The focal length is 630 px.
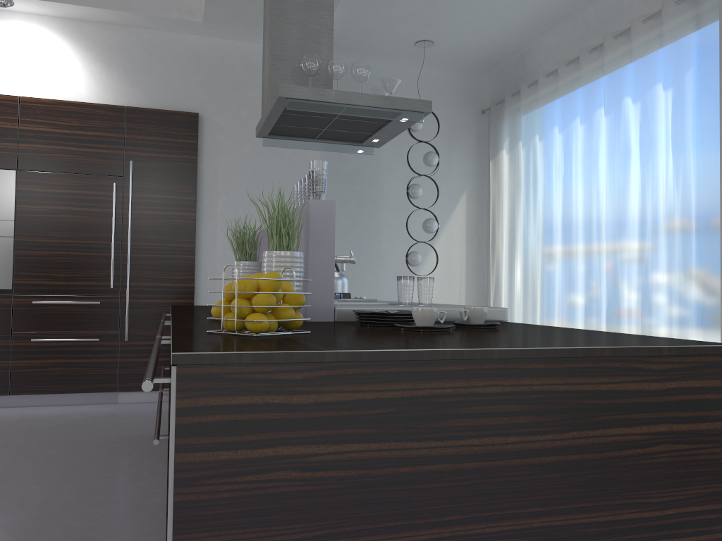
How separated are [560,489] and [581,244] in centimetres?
443

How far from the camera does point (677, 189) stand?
4421 mm

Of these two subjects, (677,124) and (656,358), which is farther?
(677,124)

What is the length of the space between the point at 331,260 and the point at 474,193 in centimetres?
518

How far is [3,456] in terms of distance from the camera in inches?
140

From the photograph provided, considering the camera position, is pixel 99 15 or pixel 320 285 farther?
pixel 99 15

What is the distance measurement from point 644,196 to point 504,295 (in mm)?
2152

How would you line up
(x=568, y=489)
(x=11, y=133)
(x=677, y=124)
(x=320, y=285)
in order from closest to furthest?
(x=568, y=489) < (x=320, y=285) < (x=677, y=124) < (x=11, y=133)

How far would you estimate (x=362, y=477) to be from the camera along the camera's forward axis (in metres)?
1.19

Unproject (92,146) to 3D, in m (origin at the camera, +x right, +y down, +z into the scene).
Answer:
(-2.23, -1.03, 5.18)

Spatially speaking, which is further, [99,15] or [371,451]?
[99,15]

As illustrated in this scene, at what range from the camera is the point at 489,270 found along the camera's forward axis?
703 centimetres

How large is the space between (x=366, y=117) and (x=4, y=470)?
9.23 ft

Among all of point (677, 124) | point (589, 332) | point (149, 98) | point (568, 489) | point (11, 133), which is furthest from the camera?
point (149, 98)

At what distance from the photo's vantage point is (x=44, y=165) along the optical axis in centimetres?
507

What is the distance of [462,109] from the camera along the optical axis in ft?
23.6

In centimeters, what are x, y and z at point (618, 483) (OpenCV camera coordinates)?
(56, 46, 135)

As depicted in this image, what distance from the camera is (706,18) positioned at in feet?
13.7

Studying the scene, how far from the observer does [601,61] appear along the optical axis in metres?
5.32

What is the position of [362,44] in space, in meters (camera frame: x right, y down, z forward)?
(0.01, -2.32, 6.42)

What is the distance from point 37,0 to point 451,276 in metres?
4.72

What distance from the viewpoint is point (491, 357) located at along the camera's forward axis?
4.16 ft

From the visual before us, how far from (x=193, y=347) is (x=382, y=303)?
2265 millimetres
